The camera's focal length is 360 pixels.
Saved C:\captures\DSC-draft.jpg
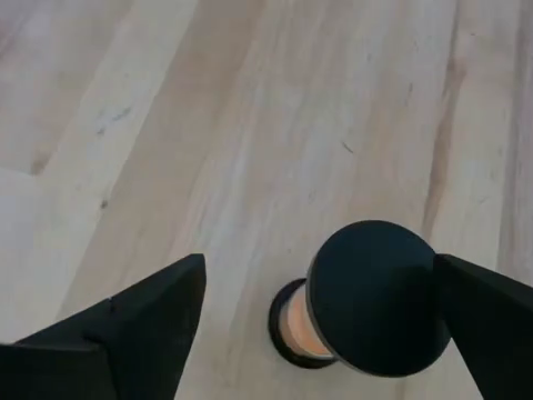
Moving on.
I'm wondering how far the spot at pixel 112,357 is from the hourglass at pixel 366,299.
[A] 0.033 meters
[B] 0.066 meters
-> B
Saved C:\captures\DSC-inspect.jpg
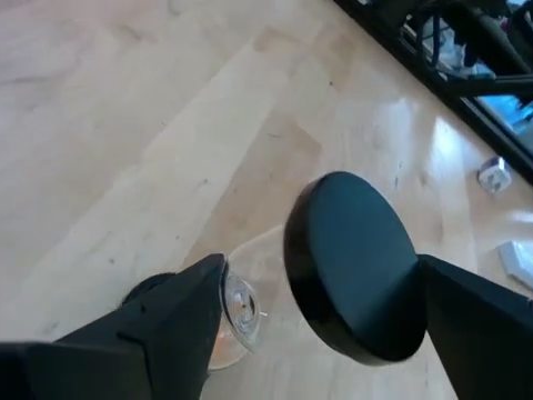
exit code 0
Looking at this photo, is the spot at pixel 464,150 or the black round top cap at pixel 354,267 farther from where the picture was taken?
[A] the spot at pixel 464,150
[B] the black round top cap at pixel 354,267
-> A
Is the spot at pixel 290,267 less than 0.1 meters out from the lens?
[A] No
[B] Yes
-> B
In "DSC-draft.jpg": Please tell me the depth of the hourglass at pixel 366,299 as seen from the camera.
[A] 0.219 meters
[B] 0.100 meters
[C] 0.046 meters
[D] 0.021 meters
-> B
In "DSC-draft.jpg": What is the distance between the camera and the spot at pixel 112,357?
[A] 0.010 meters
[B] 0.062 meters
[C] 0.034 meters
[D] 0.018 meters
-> B
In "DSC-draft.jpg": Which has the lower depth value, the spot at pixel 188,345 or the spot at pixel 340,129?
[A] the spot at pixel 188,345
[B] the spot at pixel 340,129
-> A
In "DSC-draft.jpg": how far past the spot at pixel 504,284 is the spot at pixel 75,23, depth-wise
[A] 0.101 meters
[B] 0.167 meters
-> B
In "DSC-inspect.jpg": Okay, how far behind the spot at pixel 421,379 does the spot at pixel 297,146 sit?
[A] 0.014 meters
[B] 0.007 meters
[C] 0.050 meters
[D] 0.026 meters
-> C
